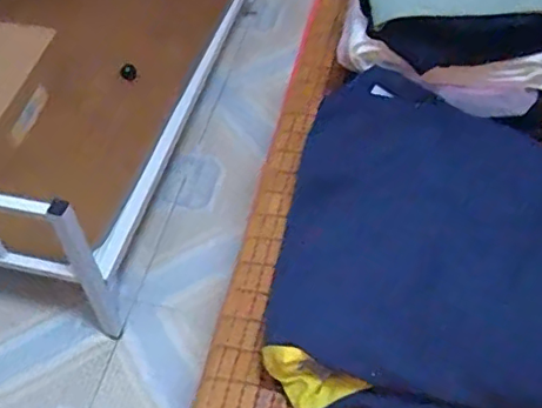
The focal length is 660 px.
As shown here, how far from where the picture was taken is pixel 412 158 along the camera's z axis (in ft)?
2.24

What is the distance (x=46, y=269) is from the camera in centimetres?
105.4

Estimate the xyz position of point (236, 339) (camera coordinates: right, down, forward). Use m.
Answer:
(-0.033, 0.130, 0.631)

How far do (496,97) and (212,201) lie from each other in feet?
2.35

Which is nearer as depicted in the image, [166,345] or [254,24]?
[166,345]

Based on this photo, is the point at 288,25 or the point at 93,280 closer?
the point at 93,280

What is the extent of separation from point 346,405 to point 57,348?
771mm

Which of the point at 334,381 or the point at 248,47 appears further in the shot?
the point at 248,47

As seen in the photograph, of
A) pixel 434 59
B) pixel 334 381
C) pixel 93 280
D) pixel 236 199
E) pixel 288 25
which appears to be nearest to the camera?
pixel 334 381

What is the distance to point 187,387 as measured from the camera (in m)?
1.15

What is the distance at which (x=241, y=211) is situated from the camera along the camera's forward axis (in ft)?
4.32

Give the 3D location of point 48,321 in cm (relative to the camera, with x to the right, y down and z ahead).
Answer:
(-41.2, 21.8, 121.1)

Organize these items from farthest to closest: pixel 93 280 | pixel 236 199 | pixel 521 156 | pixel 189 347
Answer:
pixel 236 199
pixel 189 347
pixel 93 280
pixel 521 156

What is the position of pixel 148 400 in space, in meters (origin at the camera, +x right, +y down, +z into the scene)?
(-0.213, 0.342, 1.145)

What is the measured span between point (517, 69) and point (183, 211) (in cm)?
79.3

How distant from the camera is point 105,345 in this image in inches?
46.82

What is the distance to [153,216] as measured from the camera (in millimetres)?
1340

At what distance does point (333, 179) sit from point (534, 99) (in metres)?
0.26

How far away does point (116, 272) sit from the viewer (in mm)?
1257

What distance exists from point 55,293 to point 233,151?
475 mm

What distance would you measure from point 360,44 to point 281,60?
1.09m

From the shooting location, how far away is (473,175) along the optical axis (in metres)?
0.66

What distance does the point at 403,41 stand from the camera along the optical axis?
2.420 feet
